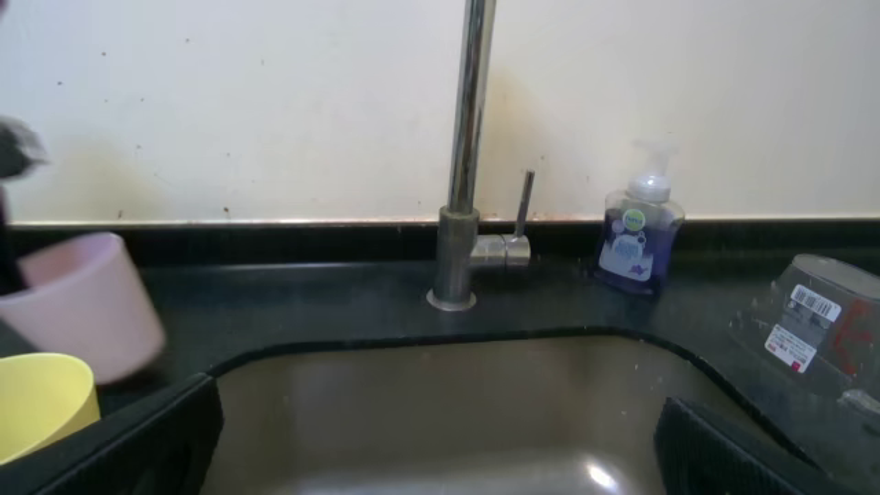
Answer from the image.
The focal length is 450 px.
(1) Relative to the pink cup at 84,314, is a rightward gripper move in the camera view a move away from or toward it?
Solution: away from
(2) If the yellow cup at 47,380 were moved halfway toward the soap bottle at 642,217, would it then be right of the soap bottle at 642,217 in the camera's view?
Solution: no
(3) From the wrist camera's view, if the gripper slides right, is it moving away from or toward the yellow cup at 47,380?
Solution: away from
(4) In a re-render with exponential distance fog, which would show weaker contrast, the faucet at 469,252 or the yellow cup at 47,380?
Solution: the faucet
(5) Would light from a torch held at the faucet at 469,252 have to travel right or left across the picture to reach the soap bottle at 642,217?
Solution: right
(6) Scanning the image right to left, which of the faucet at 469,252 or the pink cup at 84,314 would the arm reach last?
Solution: the pink cup
